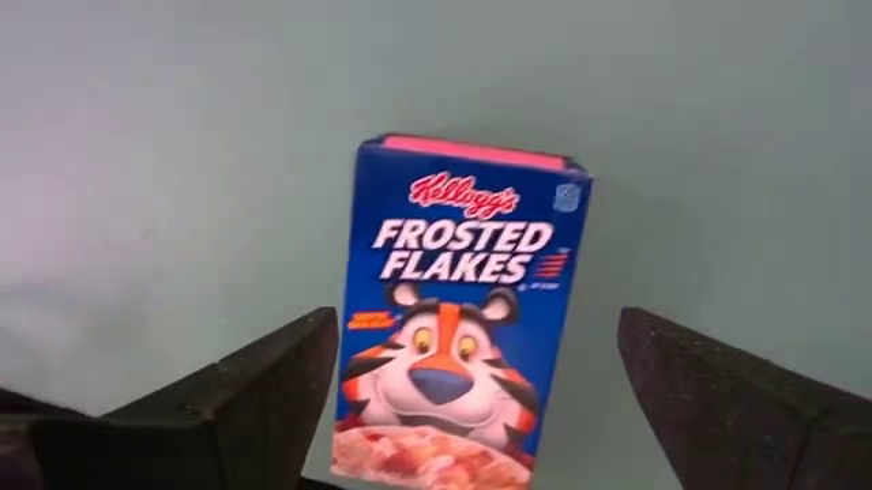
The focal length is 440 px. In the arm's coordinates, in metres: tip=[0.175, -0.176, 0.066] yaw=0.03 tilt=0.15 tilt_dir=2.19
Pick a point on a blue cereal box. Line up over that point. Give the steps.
Blue cereal box: at (468, 211)
Where the gripper would land: (480, 294)
Offset right in the picture ≈ -0.004 m
Offset up in the picture ≈ 0.025 m
Picture right, in the arm's axes = (cos(yaw), sin(yaw)) = (cos(0.03), sin(0.03)) = (1.000, 0.030)
Picture up, in the arm's axes = (-sin(yaw), cos(yaw)) = (-0.030, 1.000)
Move = offset right × picture right + offset up × picture up = -0.004 × (1.000, 0.030) + 0.025 × (-0.030, 1.000) = (-0.005, 0.025) m
Goal = tip + move = (0.175, -0.176) + (-0.005, 0.025) = (0.170, -0.151) m
Length of the move = √((-0.005)² + 0.025²) = 0.025 m
Lined up before moving (within 0.02 m)? 0.025 ≥ 0.02, so no
